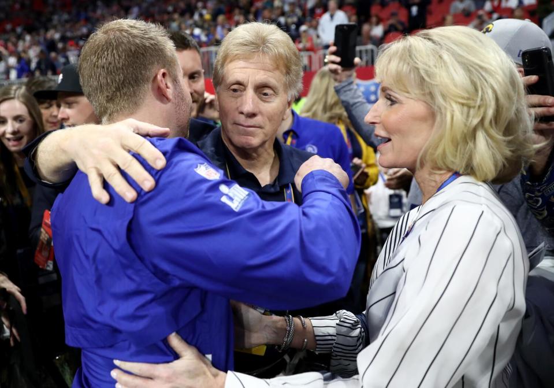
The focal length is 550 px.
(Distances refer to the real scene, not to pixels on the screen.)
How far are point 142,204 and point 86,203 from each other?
0.67ft

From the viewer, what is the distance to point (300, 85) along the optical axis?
8.21ft

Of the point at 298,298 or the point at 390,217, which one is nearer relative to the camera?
the point at 298,298

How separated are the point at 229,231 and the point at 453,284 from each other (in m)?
0.55

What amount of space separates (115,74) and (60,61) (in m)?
19.4

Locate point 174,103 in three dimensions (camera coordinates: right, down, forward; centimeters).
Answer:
(-31, -28, 168)

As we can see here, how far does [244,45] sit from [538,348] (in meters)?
1.55

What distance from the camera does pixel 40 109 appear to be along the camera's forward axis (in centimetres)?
421

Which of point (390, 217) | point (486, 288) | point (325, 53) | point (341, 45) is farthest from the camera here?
point (325, 53)

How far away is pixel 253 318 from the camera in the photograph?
177cm

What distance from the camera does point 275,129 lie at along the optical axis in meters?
2.38

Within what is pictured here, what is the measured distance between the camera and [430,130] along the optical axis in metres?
1.58

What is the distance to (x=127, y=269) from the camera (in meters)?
1.33

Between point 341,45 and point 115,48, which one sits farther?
point 341,45

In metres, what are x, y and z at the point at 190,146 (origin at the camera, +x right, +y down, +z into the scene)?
(-0.22, -0.12, 1.40)

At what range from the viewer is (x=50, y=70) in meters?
18.8

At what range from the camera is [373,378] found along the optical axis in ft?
4.50

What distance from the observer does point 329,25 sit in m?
14.5

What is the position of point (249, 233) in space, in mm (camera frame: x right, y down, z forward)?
(-63, 92, 1281)

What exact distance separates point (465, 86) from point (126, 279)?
102 centimetres

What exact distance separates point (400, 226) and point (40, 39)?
25.8 m

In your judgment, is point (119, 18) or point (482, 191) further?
point (119, 18)

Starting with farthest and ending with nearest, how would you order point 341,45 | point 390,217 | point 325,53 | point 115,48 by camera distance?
point 325,53 → point 390,217 → point 341,45 → point 115,48
